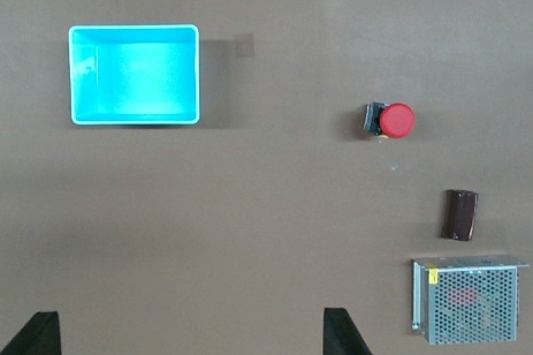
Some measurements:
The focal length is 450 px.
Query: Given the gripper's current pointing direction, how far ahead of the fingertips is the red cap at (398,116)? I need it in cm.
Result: 33
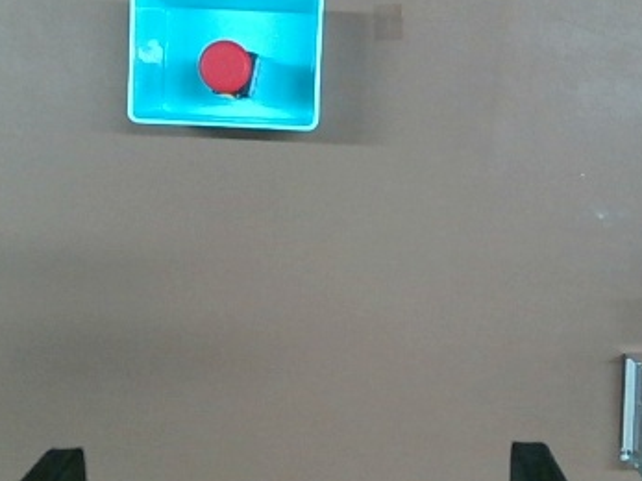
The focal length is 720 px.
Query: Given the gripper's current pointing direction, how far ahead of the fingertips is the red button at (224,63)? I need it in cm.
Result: 37
